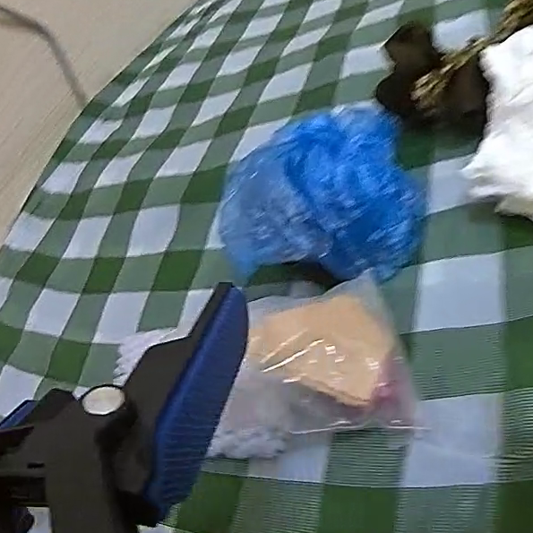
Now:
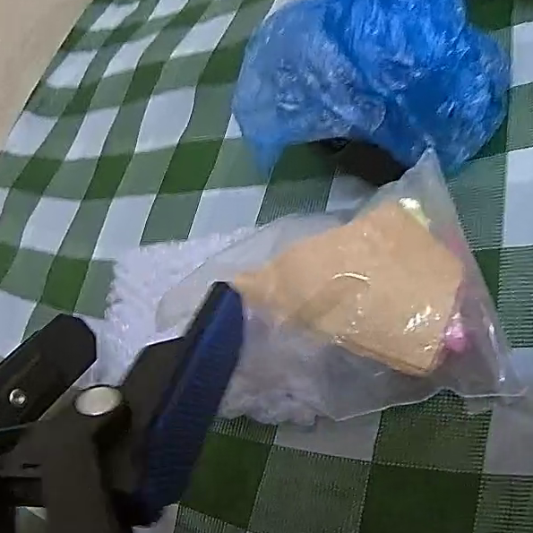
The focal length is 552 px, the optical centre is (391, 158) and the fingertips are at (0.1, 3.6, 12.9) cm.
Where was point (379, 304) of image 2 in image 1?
[332, 359]
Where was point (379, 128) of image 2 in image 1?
[326, 255]
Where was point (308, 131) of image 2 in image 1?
[275, 255]
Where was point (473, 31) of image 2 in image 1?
[400, 172]
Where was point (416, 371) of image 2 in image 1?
[360, 408]
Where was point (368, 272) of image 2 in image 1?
[323, 337]
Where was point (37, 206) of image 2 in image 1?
[39, 296]
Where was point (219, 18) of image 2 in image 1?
[197, 144]
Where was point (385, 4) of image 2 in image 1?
[332, 153]
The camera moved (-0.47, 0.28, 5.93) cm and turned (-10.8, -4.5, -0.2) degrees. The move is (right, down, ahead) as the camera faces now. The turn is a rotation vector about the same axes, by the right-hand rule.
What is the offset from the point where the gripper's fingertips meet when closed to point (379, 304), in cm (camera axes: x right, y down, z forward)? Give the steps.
In image 1: (332, 359)
Lens distortion: too large to triangulate
Estimated depth ~ 11.6 cm
Right of the camera = (x - centre x) * depth / focal length = (379 - 391) * 11.6 / 552 = -0.3 cm
Down from the camera = (y - centre y) * depth / focal length = (304 - 158) * 11.6 / 552 = 3.1 cm
Offset = (right, down, depth) - fingertips = (-0.3, 3.1, 11.6) - (0.1, 3.6, 12.9) = (-0.4, -0.5, -1.3) cm
Between the fingers? yes
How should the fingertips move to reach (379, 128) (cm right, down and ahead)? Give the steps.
In image 1: (326, 255)
Lens distortion: too large to triangulate
Estimated depth ~ 15.7 cm
Right of the camera = (x - centre x) * depth / focal length = (379 - 391) * 15.7 / 552 = -0.3 cm
Down from the camera = (y - centre y) * depth / focal length = (128 - 158) * 15.7 / 552 = -0.9 cm
Offset = (right, down, depth) - fingertips = (-0.3, -0.9, 15.7) - (0.1, 3.6, 12.9) = (-0.4, -4.5, 2.8) cm
Between the fingers? no
